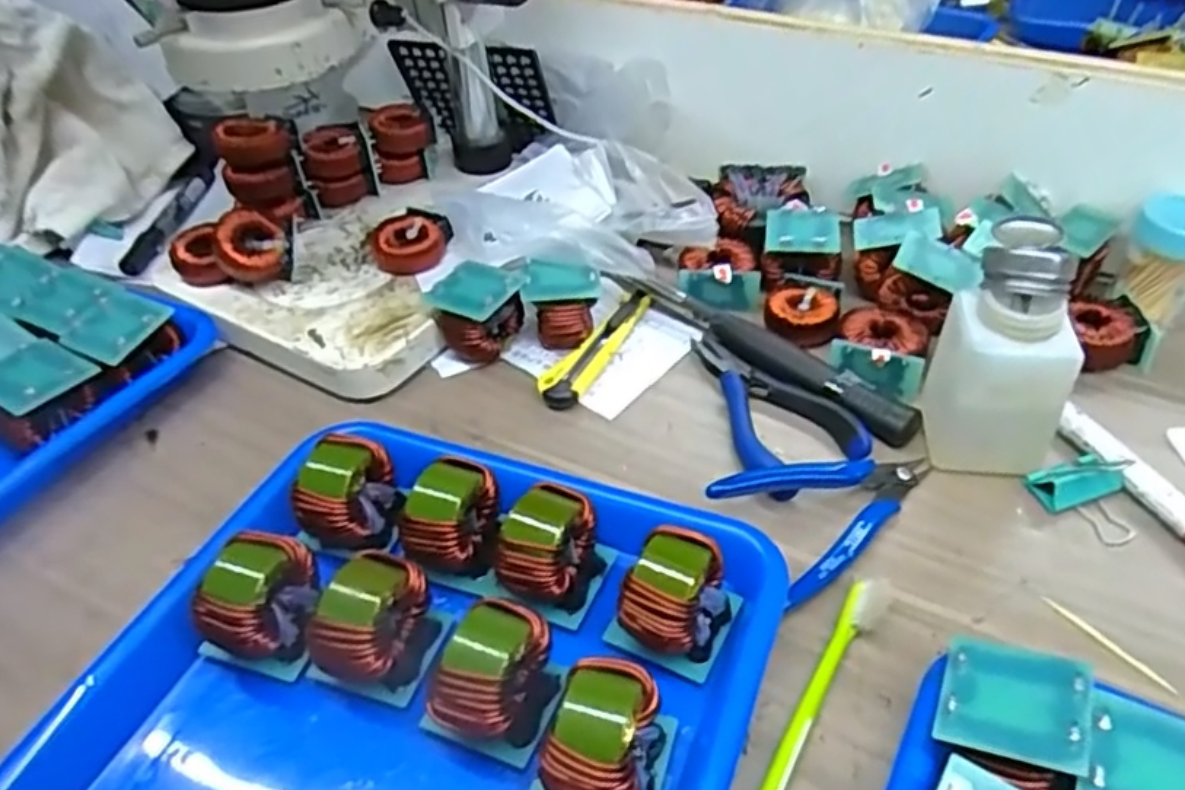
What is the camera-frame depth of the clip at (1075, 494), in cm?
40.7
